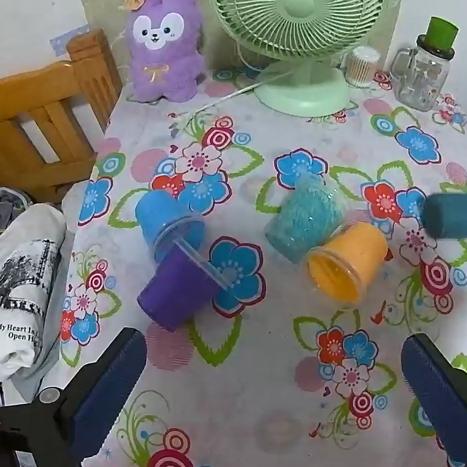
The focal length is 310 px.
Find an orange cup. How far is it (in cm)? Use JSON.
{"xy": [359, 251], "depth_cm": 29.5}
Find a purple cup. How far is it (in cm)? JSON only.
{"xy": [183, 283], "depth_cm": 28.1}
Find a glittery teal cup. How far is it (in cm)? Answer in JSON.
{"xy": [314, 208], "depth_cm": 31.6}
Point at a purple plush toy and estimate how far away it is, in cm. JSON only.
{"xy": [164, 30], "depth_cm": 38.4}
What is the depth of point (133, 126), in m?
0.462
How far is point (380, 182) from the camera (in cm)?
41.6
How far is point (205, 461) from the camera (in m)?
0.251
